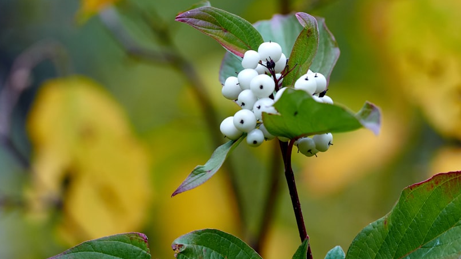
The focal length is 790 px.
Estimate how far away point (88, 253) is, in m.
0.232
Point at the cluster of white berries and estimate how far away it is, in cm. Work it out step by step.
Pixel: (264, 96)
Opposite edges: (240, 71), (326, 150)
Size in pixels = √((326 - 240)² + (150 - 71)²) = 117 px
True size ≈ 3.5 cm
Depth = focal length · true size / size in pixels = 790 · 3.5 / 117 = 23.6 cm
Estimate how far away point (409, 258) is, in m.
0.238
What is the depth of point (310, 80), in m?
0.235
